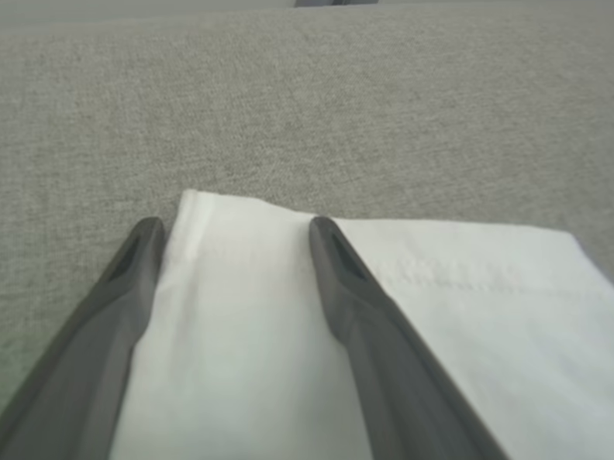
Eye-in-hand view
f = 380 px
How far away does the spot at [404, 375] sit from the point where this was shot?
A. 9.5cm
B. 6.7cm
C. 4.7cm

B

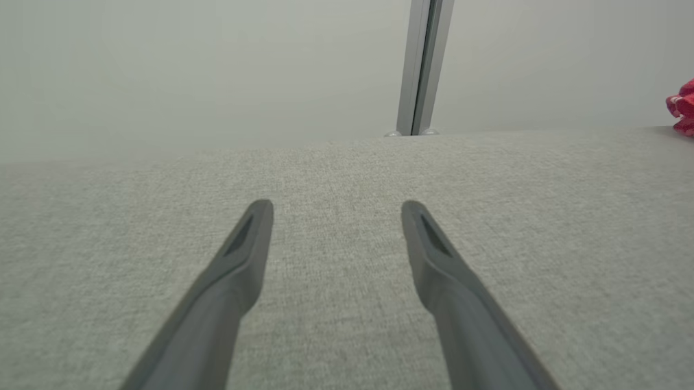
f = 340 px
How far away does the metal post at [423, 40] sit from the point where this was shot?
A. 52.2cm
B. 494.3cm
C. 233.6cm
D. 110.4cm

A

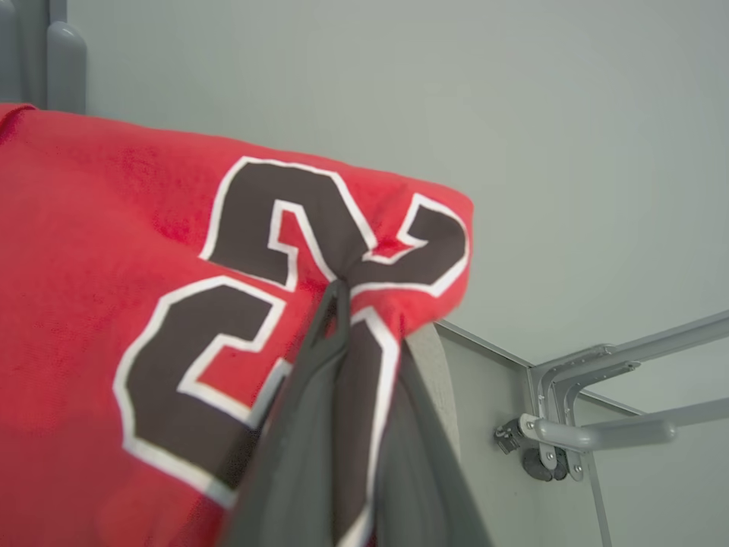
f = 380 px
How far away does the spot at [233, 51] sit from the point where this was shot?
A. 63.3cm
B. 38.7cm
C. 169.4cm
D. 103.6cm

B

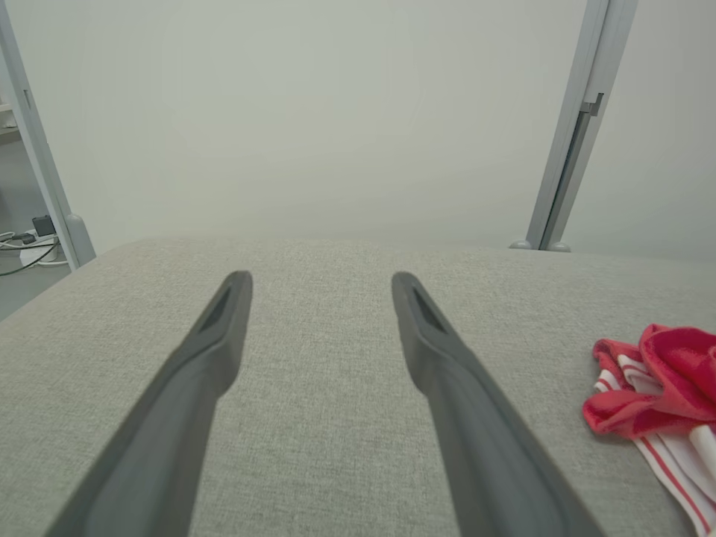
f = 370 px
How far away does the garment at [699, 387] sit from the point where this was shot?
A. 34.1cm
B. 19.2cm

B

